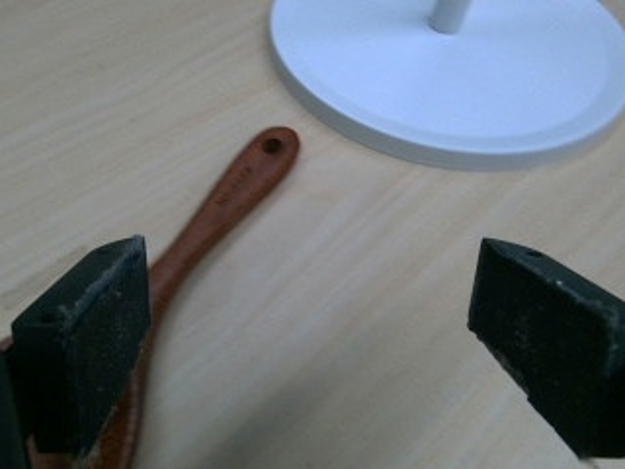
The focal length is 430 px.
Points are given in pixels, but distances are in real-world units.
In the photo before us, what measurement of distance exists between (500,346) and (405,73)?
0.183m

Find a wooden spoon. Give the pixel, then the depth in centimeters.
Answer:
[237, 190], 18.1 centimeters

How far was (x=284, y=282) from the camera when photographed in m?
0.175

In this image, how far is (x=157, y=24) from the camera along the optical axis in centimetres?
26.3

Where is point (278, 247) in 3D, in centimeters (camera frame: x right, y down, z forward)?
(-1.5, 0.6, 18.3)

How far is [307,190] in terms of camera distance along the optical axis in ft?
0.657

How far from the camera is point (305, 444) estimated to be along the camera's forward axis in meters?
0.144

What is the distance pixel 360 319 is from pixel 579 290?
10.0 centimetres

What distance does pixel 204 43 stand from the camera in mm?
253

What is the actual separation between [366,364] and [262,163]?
9.6 cm

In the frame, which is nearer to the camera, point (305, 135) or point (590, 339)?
point (590, 339)

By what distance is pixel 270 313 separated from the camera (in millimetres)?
167

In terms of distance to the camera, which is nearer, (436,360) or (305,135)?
(436,360)

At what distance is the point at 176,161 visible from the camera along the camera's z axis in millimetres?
203

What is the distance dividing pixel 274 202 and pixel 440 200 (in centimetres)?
7.7

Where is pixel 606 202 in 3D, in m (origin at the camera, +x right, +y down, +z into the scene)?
(0.137, -0.015, 0.211)

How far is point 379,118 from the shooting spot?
215mm

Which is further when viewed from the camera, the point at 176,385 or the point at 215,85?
the point at 215,85
